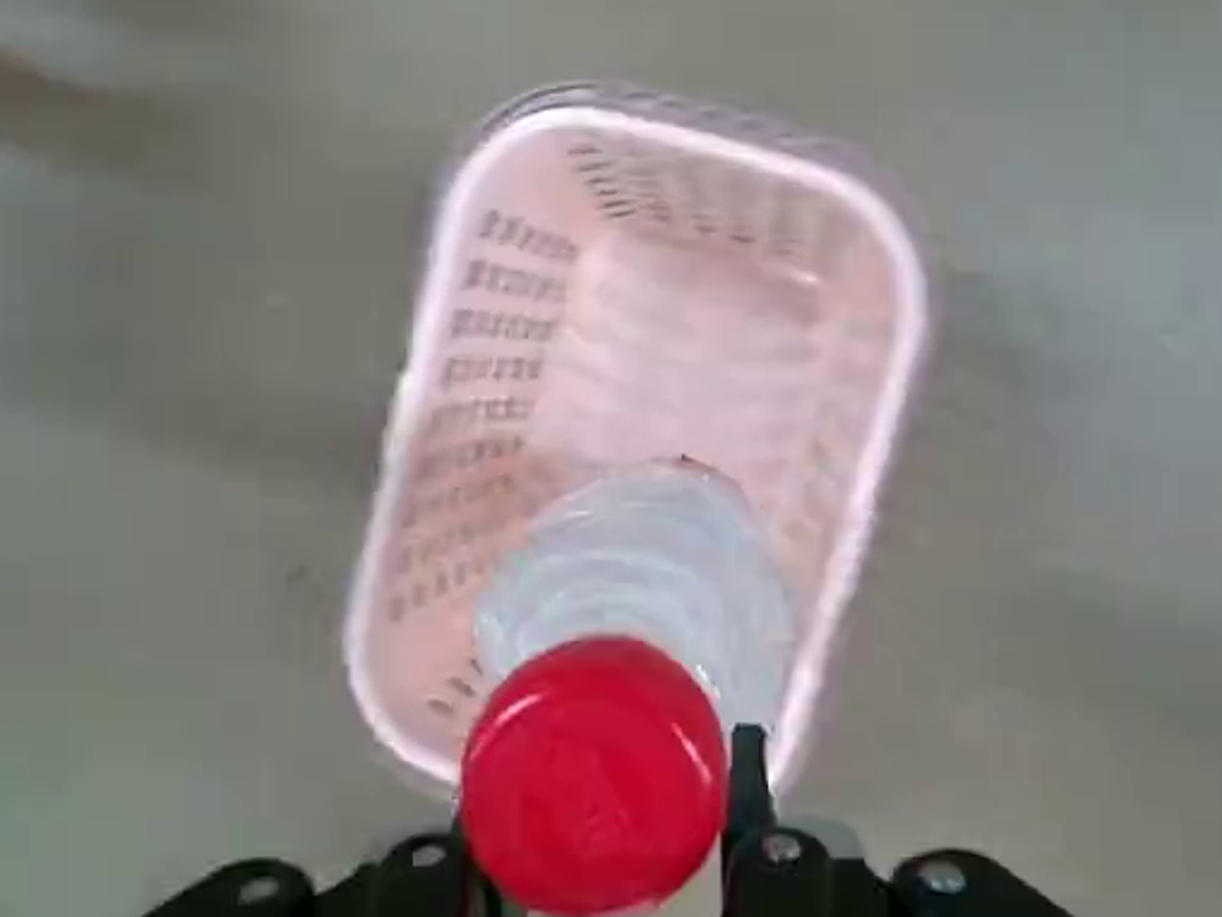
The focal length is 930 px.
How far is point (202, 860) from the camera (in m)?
0.600
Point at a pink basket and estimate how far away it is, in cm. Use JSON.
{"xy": [663, 279], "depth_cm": 52.6}
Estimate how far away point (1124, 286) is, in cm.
50.4
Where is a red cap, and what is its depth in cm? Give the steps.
Location: (594, 757)
Edge pixels: (594, 639), (594, 915)
Size in the image = 915 − 639 = 276 px
Physical size ≈ 3.1 cm
Depth = focal length × physical size ÷ size in the image = 930 × 3.1 ÷ 276 = 10.4 cm
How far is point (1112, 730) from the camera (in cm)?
53.0
